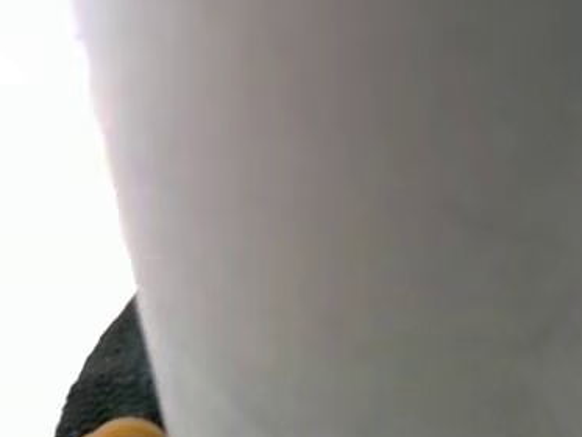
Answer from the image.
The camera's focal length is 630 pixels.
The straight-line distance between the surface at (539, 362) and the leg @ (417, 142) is 0.9 inches.
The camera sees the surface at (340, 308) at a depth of 2.0 inches.
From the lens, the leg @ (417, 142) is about 1.7 inches away.
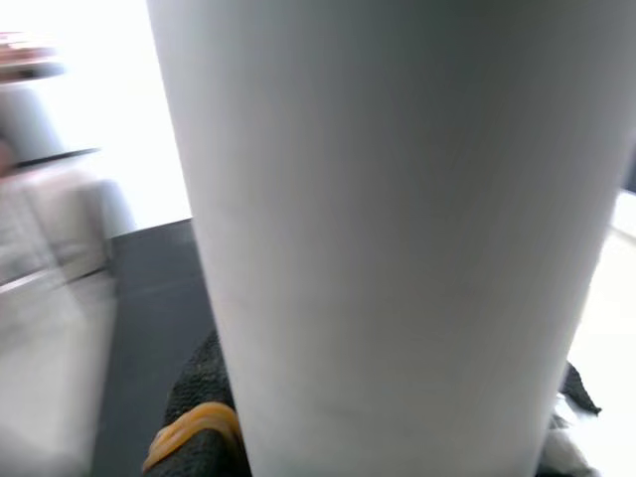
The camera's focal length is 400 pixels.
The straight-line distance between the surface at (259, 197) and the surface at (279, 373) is 1.1 inches.
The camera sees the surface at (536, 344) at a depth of 2.2 inches.
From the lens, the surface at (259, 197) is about 1.9 inches away.
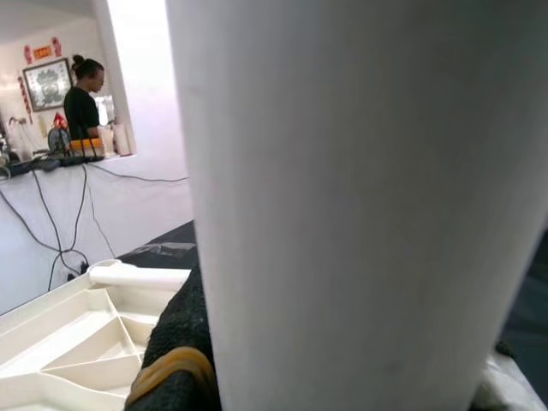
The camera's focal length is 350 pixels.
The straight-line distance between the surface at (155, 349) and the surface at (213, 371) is 0.5 inches.
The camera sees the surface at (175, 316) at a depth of 2.8 inches.
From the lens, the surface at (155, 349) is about 2.6 inches away.
